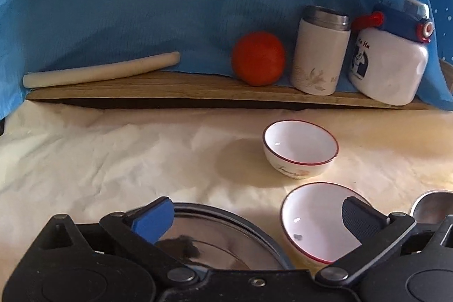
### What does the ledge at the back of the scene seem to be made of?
It seems to be made of wood.

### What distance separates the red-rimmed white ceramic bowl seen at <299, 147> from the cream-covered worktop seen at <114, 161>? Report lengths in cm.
Around 22.8 centimetres.

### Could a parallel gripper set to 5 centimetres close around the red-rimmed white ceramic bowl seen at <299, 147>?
No.

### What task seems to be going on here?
Handling kitchenware on a covered table

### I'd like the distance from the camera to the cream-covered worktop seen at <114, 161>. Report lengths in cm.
Around 27.5 centimetres.

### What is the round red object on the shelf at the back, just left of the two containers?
It looks like a tomato.

